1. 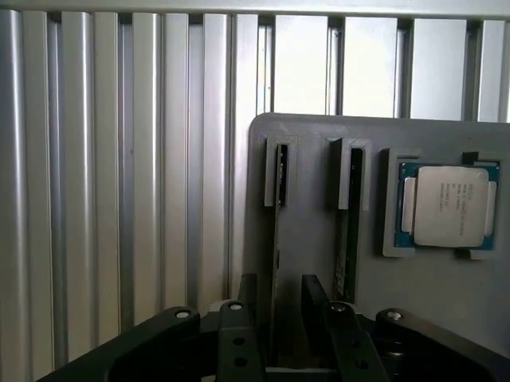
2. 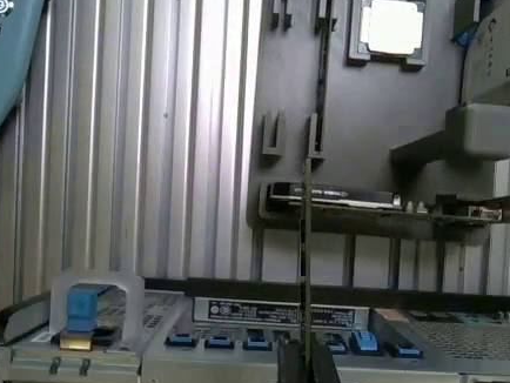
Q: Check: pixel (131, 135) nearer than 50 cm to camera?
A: yes
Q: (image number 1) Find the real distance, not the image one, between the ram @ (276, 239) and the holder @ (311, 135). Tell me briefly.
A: Straight-line distance, the ram @ (276, 239) to the holder @ (311, 135): 6.3 cm.
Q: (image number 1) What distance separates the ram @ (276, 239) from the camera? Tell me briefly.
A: The ram @ (276, 239) lies at roughly 15.2 cm from the camera.
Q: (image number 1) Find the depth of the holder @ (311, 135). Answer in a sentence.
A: Judging by eye, the holder @ (311, 135) is 17.5 cm from the camera.
